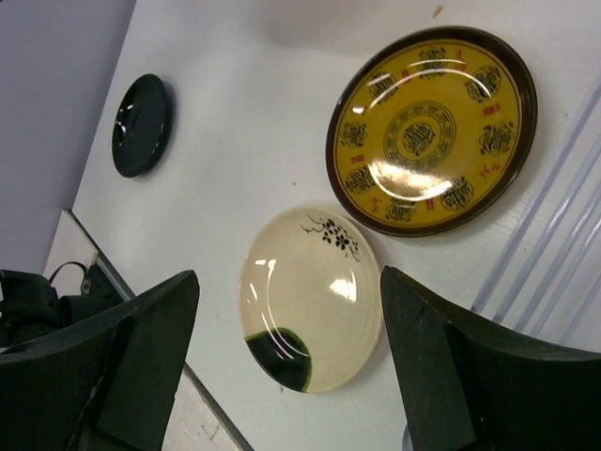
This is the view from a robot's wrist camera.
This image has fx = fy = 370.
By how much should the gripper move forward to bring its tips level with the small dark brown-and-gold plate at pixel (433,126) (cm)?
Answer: Approximately 14.6cm.
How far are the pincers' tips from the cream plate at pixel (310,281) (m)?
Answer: Approximately 0.173m.
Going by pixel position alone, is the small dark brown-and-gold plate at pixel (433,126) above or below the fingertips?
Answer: Above.
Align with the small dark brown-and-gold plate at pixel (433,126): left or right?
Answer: Right.
